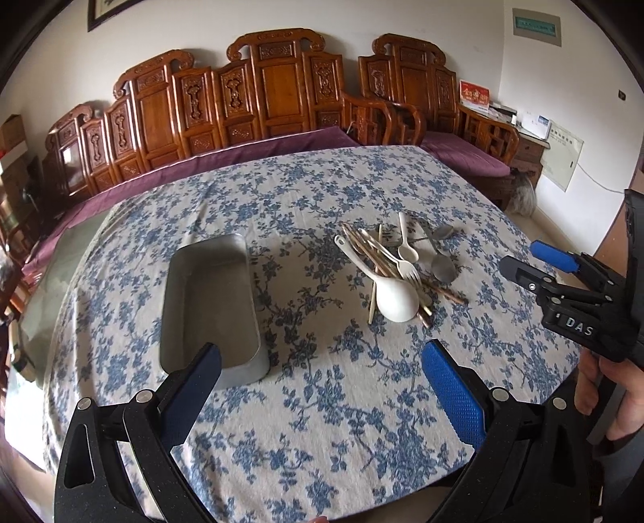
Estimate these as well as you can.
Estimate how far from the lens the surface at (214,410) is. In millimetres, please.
230 millimetres.
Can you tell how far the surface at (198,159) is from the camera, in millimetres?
1023 millimetres.
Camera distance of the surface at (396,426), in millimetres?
217 millimetres.
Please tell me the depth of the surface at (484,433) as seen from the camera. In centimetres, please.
5.4 centimetres.
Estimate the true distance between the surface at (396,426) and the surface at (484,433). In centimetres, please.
19.9 centimetres.
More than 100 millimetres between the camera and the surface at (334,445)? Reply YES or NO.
YES.
